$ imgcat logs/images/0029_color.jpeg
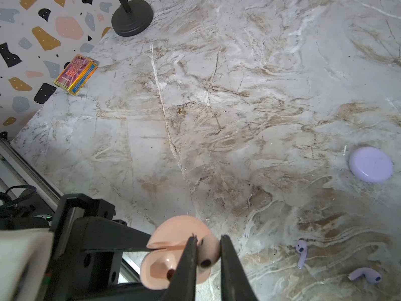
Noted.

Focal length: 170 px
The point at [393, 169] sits 23.2 centimeters from the camera.
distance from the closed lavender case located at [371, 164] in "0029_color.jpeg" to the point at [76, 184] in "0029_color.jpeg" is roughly 49.4 centimeters
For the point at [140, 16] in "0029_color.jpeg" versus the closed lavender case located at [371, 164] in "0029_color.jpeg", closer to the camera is the closed lavender case located at [371, 164] in "0029_color.jpeg".
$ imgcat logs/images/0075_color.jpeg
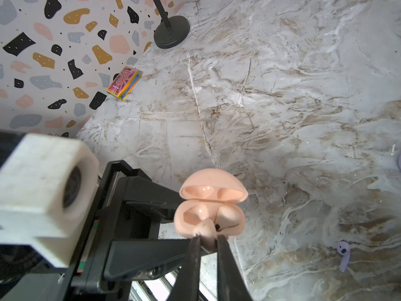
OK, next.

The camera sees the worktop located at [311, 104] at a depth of 29.7 centimeters.
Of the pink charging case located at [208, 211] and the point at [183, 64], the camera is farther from the point at [183, 64].
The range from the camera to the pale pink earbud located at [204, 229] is 9.8 centimeters.
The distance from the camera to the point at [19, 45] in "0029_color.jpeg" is 41.2 centimeters.
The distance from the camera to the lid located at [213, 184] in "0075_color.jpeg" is 11.4 centimeters.
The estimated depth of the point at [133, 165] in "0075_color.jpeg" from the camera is 38.0 centimeters.
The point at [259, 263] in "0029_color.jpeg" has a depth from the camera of 23.3 centimeters.
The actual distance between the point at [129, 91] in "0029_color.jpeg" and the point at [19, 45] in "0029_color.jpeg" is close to 28.2 centimeters.
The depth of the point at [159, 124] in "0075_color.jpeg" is 40.0 centimeters.
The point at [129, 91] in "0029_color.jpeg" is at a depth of 38.9 centimeters.
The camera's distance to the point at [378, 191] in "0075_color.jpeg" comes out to 22.1 centimeters.
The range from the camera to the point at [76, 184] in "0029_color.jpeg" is 33.9 centimeters.
